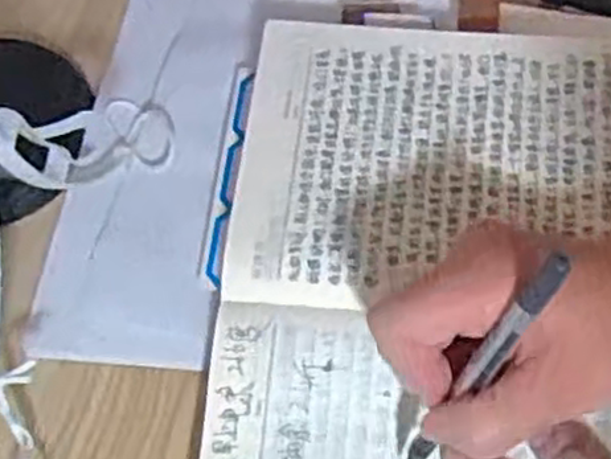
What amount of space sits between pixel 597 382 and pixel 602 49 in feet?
0.587

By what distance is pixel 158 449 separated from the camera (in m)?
0.410

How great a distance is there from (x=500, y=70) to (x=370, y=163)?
7.8 cm

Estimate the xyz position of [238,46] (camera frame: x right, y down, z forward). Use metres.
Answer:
(-0.034, -0.096, 0.491)

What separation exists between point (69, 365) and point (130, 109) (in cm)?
13.3

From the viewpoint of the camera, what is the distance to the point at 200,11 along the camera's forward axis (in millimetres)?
511

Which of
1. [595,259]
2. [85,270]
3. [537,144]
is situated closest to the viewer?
[595,259]

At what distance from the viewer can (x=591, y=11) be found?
0.476 m

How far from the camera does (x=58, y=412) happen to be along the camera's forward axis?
425mm

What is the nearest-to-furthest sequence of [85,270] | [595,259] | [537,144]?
[595,259]
[537,144]
[85,270]

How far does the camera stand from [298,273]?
0.396 m

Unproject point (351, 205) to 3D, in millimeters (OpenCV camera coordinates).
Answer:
(21, -11, 405)

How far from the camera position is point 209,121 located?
464 millimetres

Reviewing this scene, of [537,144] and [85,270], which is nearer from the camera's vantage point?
[537,144]

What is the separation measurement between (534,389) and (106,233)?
0.227 metres

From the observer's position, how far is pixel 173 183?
1.479 feet

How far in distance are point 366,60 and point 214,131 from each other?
84mm

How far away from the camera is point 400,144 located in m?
0.416

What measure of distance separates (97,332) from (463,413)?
0.616 feet

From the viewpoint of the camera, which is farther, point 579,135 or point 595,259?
point 579,135

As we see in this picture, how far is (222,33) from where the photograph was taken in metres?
0.499

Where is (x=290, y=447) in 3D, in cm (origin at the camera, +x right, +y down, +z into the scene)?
(-0.6, 9.1, 38.3)
